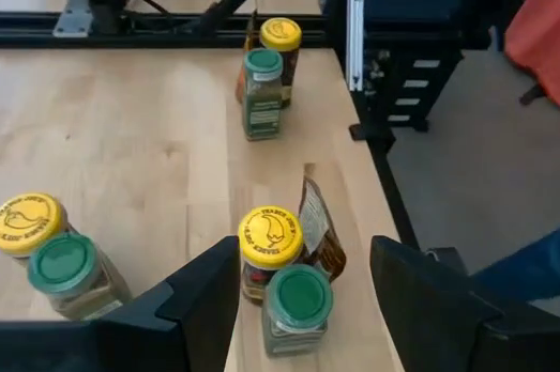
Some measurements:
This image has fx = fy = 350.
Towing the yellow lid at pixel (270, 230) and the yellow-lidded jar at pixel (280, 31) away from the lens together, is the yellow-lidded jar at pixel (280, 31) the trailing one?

no

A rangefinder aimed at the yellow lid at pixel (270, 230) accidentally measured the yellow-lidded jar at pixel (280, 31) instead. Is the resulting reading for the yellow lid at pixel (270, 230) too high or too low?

too high

